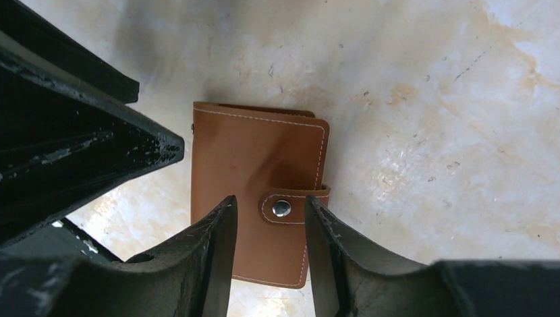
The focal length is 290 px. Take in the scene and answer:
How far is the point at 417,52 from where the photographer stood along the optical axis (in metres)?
0.150

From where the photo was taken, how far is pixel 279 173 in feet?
0.526

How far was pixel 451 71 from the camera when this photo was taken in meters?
0.149

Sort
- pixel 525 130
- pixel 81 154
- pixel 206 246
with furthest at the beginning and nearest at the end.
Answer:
pixel 525 130 > pixel 81 154 > pixel 206 246

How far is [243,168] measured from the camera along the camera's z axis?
0.537 feet

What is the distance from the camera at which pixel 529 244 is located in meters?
0.161

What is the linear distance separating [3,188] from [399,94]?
6.75 inches

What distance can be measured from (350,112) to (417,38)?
50 mm

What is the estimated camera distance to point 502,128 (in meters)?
0.151

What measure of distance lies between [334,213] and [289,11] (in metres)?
0.118

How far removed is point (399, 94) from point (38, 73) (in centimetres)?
15.1

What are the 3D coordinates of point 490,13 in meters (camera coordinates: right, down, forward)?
(0.102, -0.070, 0.140)

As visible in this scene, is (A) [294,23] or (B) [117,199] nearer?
(A) [294,23]

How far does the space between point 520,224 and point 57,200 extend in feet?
0.728

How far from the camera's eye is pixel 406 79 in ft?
0.504

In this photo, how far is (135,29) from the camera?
17.4 cm

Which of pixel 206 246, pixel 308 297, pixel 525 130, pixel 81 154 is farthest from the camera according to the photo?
pixel 308 297

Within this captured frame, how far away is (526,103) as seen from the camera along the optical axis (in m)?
0.146

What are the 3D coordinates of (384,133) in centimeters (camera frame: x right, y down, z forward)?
(5.8, -1.4, 16.2)

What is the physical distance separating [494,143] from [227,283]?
5.93 inches

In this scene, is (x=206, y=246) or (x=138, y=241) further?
(x=138, y=241)

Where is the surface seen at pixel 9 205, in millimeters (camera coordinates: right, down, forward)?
(-89, 15, 94)
